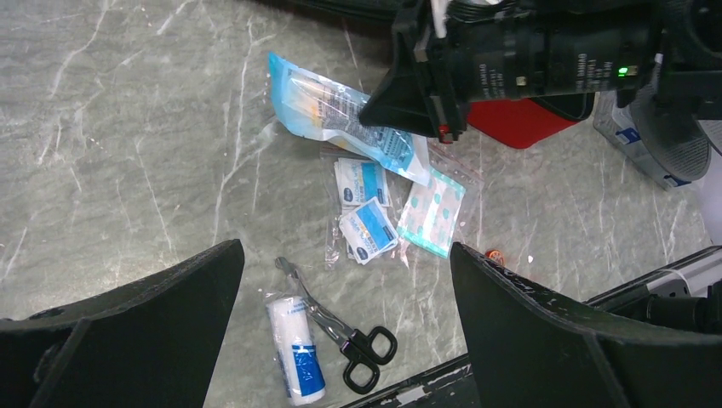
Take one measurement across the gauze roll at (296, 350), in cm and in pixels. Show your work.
Real span ≈ 2.9 cm
Endpoints: (278, 355), (314, 346)
Span in the image = sqrt((314 - 278)^2 + (355 - 346)^2) = 37 px
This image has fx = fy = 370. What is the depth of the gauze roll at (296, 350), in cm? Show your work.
Depth = focal length * real span / span in the image = 370 * 2.9 / 37 = 29.0 cm
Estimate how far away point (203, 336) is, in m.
0.113
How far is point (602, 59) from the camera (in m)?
0.207
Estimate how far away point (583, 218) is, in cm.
50.6
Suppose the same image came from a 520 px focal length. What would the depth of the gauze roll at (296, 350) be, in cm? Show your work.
Depth = focal length * real span / span in the image = 520 * 2.9 / 37 = 40.8 cm
